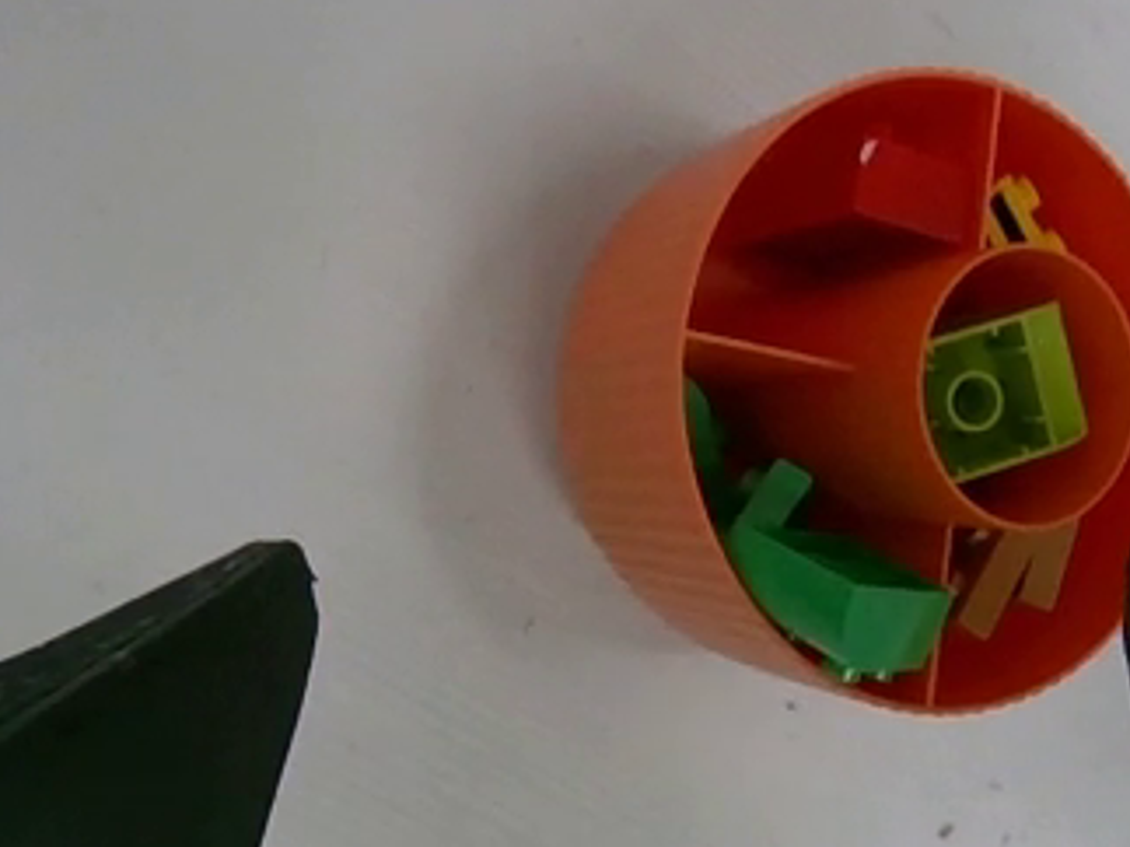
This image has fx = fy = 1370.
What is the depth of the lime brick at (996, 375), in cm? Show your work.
True size ≈ 3.2 cm
Edges: (981, 323), (1022, 464)
Size in the image = √((1022 − 981)² + (464 − 323)²) = 147 px
Distance = focal length × true size ÷ size in the image = 1370 × 3.2 ÷ 147 = 29.8 cm
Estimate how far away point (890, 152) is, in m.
0.307
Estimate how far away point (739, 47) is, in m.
0.394
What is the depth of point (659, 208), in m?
0.323
